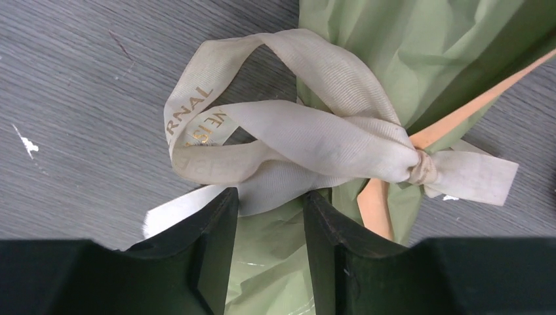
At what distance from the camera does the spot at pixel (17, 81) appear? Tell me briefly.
The spot at pixel (17, 81) lies at roughly 16.4 cm from the camera.
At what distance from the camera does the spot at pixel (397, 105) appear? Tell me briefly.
The spot at pixel (397, 105) lies at roughly 11.8 cm from the camera.
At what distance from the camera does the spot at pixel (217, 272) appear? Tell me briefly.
The spot at pixel (217, 272) lies at roughly 9.2 cm from the camera.
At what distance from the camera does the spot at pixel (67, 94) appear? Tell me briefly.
The spot at pixel (67, 94) lies at roughly 16.6 cm from the camera.
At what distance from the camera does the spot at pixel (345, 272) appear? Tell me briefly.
The spot at pixel (345, 272) lies at roughly 6.0 cm from the camera.
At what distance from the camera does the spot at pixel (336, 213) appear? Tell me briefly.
The spot at pixel (336, 213) lies at roughly 10.6 cm from the camera.
